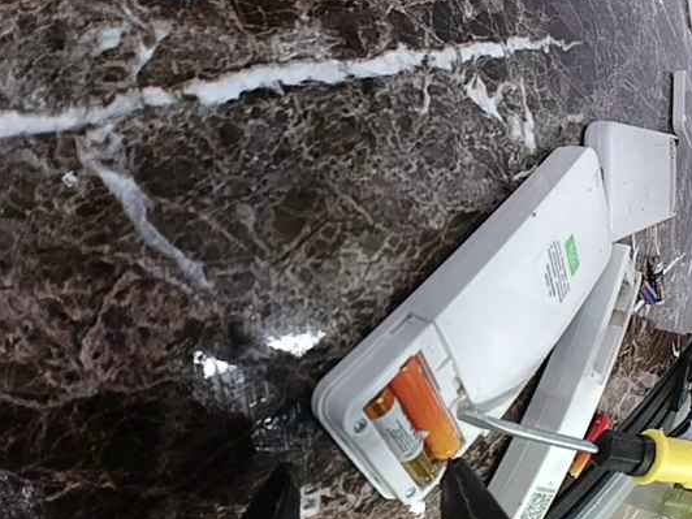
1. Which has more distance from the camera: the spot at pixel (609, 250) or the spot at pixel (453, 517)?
The spot at pixel (609, 250).
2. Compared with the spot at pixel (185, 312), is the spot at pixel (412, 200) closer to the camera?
Nope.
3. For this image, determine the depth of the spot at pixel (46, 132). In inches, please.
Approx. 2.7 inches.
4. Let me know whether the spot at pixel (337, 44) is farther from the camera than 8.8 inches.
Nope.
